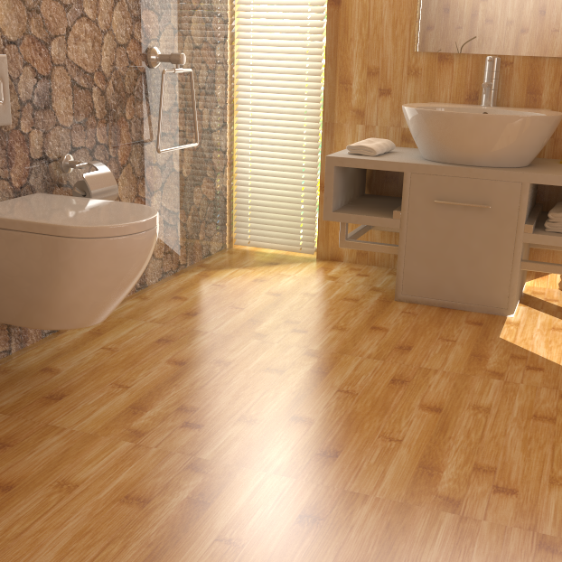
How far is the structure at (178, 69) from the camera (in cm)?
313.8
